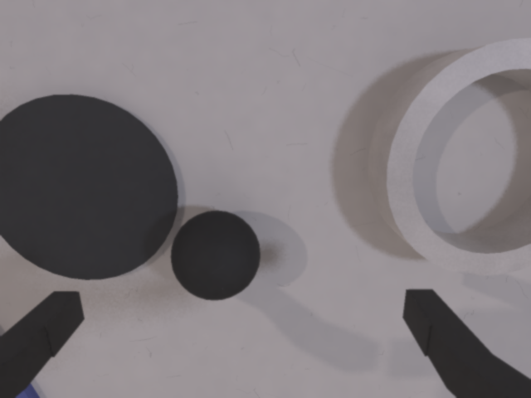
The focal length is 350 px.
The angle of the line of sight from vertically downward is 16 degrees.
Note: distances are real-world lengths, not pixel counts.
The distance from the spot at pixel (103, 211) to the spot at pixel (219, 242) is 2.5 inches.
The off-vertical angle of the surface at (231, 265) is 66 degrees.
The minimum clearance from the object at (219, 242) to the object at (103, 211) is 0.3 inches.
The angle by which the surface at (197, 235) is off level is 51 degrees.
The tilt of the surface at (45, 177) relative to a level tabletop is 0 degrees.
